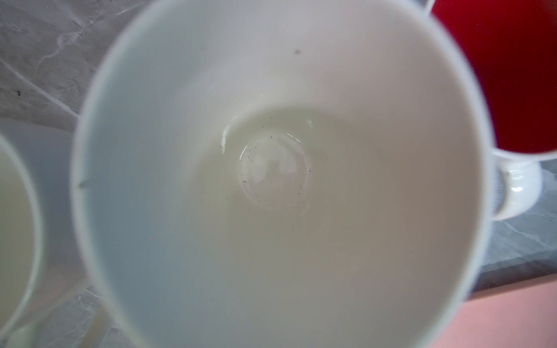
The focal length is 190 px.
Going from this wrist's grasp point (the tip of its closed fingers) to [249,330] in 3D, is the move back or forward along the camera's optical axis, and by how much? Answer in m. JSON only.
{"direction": "back", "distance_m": 0.037}

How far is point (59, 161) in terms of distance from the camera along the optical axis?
2.99 inches

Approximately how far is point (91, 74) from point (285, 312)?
0.795 ft

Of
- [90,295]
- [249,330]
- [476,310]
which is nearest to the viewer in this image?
[249,330]

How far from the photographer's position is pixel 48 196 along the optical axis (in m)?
0.067

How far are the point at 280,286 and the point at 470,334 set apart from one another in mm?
192

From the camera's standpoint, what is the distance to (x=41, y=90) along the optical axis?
0.183 m

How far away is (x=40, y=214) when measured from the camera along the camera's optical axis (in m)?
0.064

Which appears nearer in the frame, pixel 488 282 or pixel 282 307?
pixel 282 307

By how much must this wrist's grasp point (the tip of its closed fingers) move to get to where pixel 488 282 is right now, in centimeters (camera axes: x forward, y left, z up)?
(6.3, -17.6, -3.4)

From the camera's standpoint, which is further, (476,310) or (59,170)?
(476,310)

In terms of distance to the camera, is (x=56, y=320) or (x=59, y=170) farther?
(x=56, y=320)

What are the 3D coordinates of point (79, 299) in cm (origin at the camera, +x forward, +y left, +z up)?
(17.8, 17.5, -11.0)

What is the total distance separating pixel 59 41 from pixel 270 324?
0.282 meters

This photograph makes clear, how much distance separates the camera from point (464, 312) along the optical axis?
15.5 cm

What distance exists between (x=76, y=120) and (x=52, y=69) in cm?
5.2

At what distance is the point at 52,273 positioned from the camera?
0.225 ft

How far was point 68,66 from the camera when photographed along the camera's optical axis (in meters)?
0.182

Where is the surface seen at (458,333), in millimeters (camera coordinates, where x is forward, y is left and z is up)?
(155, -149, -121)

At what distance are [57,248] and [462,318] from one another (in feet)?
0.846

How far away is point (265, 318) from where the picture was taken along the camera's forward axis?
65mm

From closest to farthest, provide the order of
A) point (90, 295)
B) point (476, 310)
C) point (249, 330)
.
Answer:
point (249, 330) < point (476, 310) < point (90, 295)

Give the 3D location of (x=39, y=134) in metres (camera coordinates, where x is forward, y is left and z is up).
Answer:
(0.077, 0.092, 0.013)

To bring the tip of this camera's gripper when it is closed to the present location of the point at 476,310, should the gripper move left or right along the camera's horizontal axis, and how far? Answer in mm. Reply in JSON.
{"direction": "right", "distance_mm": 164}

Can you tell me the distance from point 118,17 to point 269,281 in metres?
0.245

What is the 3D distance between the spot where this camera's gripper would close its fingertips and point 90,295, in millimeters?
191

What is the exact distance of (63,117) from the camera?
181 millimetres
